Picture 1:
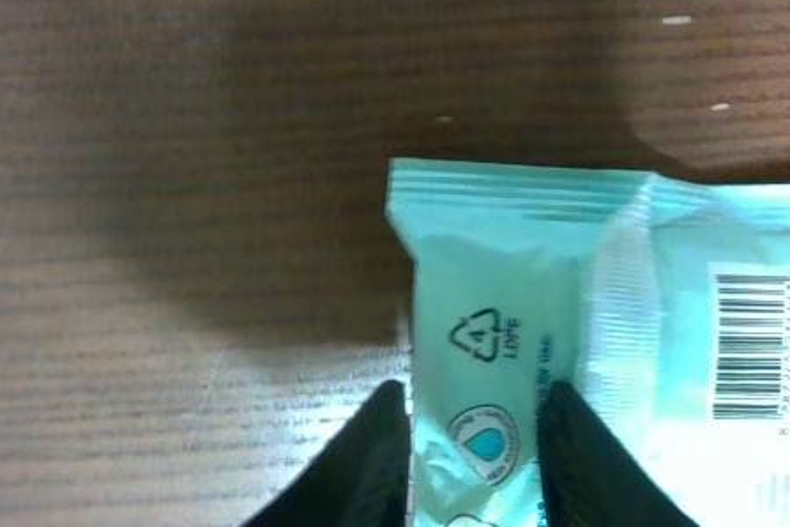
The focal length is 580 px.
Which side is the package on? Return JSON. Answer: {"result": "right"}
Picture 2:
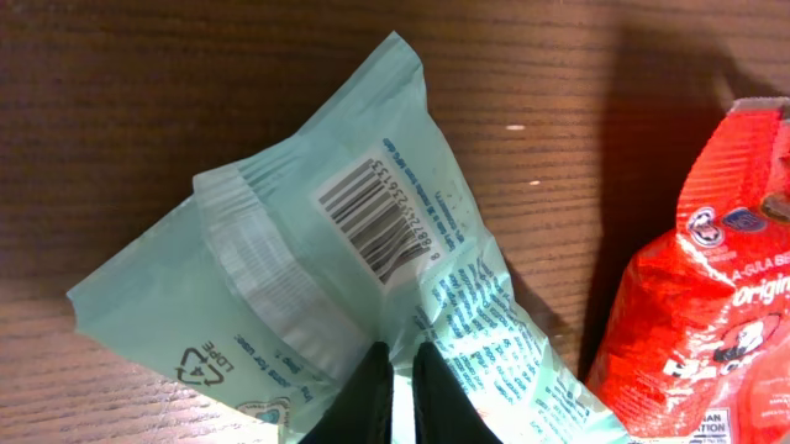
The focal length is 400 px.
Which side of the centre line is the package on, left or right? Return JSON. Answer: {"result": "right"}
